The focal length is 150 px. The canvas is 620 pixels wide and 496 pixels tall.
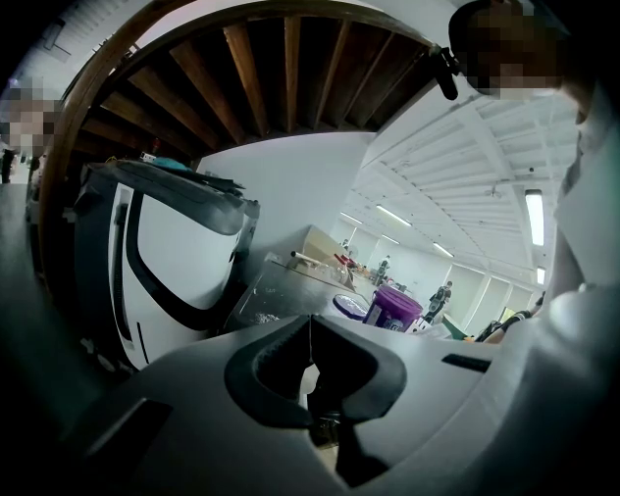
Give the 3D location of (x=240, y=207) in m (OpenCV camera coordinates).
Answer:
(-0.261, -0.153, 0.520)

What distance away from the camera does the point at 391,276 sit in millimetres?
4926

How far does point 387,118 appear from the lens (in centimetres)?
118.7

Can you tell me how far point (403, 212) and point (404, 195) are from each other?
104.9 cm

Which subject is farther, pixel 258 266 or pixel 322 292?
pixel 258 266

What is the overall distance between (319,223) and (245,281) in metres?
1.117

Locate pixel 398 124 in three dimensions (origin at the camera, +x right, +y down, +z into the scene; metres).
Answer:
(0.867, -1.189, 1.059)

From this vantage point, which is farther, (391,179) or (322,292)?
(391,179)

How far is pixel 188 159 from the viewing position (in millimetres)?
1248

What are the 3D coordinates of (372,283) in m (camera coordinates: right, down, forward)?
(2.211, 1.282, 5.008)

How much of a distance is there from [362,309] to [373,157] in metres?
2.069

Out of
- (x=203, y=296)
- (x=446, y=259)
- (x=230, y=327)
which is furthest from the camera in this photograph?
(x=446, y=259)

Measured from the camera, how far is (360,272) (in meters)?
5.269

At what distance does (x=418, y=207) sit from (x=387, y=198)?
788 millimetres

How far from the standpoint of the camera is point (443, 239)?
3.597m

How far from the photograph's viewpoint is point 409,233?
4.265 metres

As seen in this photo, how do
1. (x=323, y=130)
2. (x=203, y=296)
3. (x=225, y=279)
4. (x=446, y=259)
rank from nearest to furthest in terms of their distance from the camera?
1. (x=203, y=296)
2. (x=225, y=279)
3. (x=323, y=130)
4. (x=446, y=259)

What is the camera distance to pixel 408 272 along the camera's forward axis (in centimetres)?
454.2

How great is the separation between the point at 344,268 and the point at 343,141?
144.1cm

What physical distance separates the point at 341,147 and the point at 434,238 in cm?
439.7

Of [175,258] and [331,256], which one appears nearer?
[175,258]

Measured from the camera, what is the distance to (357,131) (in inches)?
56.16

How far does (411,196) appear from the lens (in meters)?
2.564
